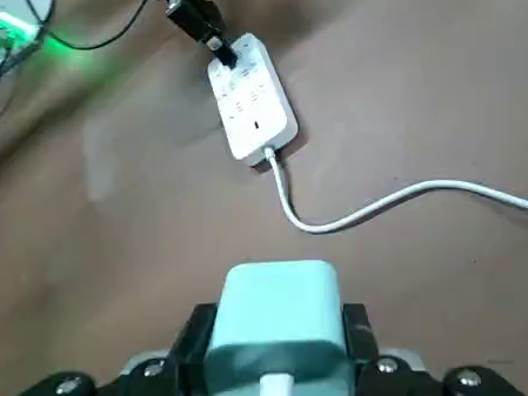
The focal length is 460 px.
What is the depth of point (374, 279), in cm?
46.1
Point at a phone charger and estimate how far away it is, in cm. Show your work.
Location: (280, 330)
Opposite edges: (209, 340), (344, 334)
Span in pixels = sqrt((344 - 209)^2 + (340 - 334)^2) = 135 px
True span: about 3.8 cm
Distance from the camera = focal length * true span / span in pixels = 460 * 3.8 / 135 = 12.9 cm
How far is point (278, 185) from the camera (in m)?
0.546
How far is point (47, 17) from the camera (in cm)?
105.5
